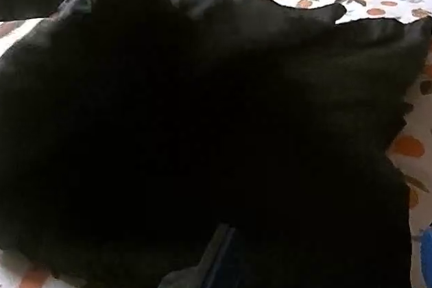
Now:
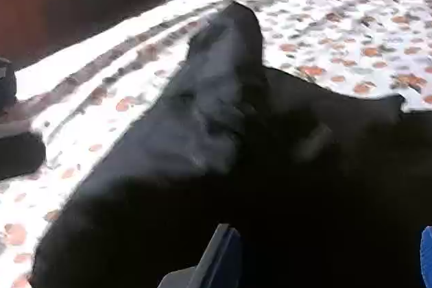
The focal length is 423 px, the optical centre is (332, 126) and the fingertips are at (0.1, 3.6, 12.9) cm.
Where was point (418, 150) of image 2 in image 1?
[356, 57]
